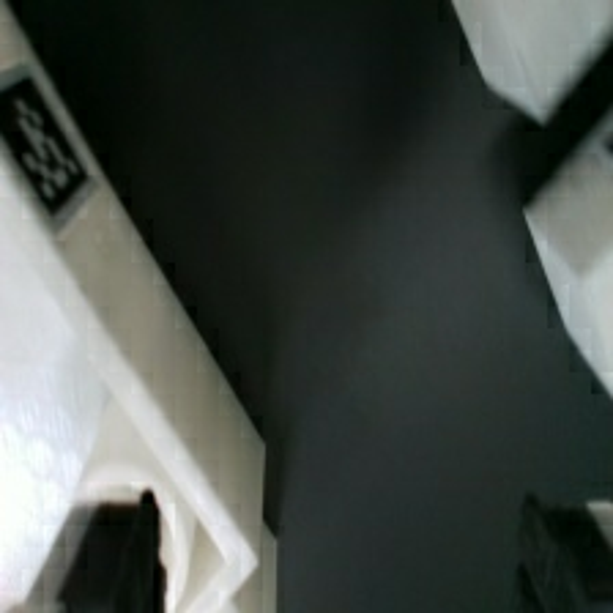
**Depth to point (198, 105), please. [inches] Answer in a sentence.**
Relative to the camera, point (198, 105) sits at a depth of 4.8 inches.

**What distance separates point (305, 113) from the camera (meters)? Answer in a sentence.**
Seen from the camera, point (305, 113) lies at a depth of 0.124 meters.

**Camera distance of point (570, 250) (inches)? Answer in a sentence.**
Measured from the camera, point (570, 250) is 4.5 inches away.

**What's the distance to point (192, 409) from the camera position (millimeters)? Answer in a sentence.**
The estimated depth of point (192, 409) from the camera is 120 millimeters.

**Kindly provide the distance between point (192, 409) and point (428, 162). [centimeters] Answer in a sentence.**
Measured in 3D, the distance from point (192, 409) to point (428, 162) is 7.9 centimeters.

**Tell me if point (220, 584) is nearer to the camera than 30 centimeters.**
Yes

